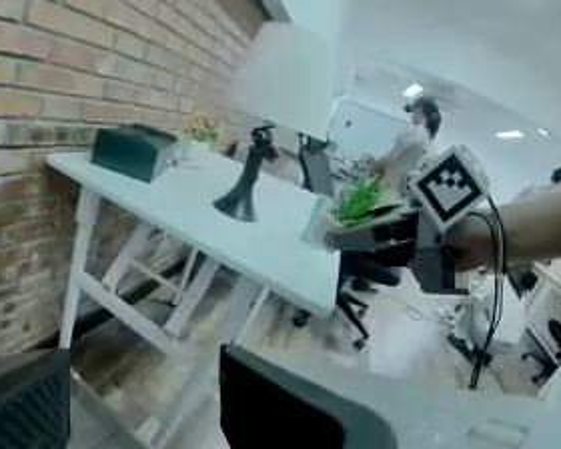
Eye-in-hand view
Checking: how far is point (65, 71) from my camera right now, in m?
0.454 meters

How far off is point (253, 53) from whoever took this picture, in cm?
49.8 centimeters

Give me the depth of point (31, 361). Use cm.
6.3 centimeters

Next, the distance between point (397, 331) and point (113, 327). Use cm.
198.0 centimeters

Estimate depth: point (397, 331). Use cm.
231.7 centimeters

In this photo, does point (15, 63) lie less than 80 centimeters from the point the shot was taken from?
yes

